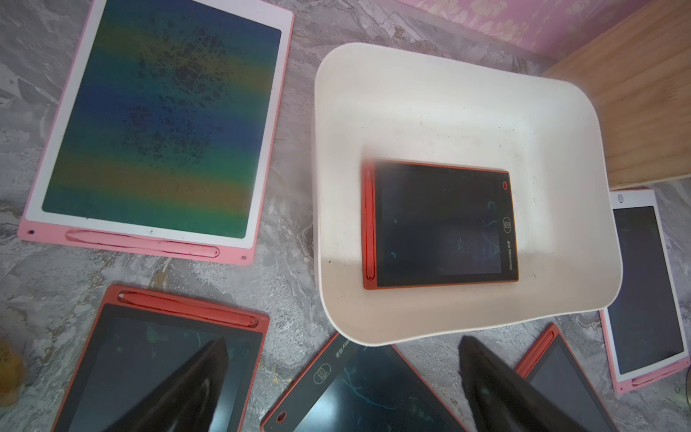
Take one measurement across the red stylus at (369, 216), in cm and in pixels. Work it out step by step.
Real size ≈ 11.8 cm
Edges: (369, 171), (370, 279)
Size in the image = √((370 - 369)² + (279 - 171)²) = 108 px
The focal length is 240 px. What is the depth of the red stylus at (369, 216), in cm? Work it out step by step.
Depth = focal length × real size / size in the image = 240 × 11.8 / 108 = 26.2 cm
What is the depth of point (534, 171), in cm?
36.5
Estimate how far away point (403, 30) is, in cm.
34.1
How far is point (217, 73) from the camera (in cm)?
26.2
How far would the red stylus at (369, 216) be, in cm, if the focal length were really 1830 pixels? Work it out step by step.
Depth = focal length × real size / size in the image = 1830 × 11.8 / 108 = 199.9 cm
